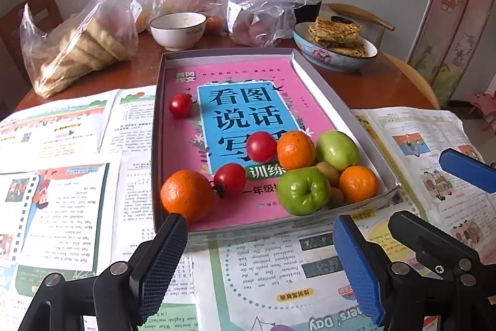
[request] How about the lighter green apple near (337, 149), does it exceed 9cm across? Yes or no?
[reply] No.
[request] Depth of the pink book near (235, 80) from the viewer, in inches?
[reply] Looks like 14.5in.
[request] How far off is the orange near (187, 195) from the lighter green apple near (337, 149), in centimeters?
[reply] Roughly 14.7cm in a straight line.
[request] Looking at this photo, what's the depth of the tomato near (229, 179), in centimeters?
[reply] It's 21.3cm away.
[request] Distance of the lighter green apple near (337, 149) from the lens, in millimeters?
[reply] Around 239mm.
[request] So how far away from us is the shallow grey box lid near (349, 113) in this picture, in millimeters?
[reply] 295mm, roughly.
